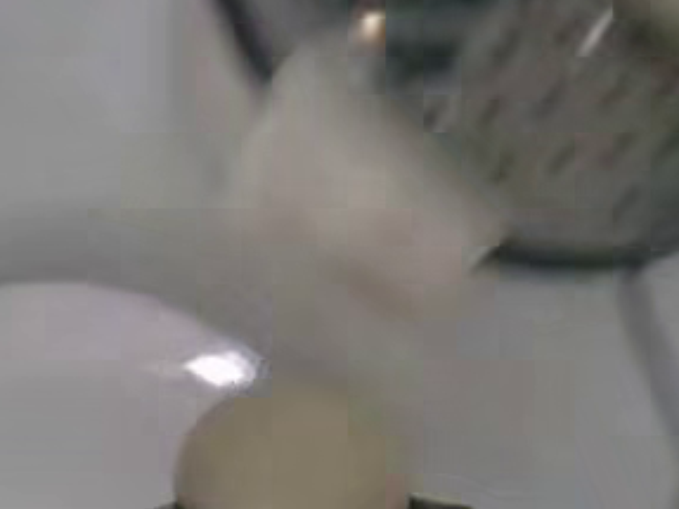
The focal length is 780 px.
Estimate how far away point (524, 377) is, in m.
0.464
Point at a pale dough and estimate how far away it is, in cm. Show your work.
Pixel: (289, 467)
Opposite edges: (178, 485), (408, 485)
Size in the image = 408 - 178 = 230 px
True size ≈ 6.8 cm
Distance = focal length · true size / size in the image = 780 · 6.8 / 230 = 23.1 cm
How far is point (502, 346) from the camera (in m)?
0.461
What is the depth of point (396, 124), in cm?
23.6
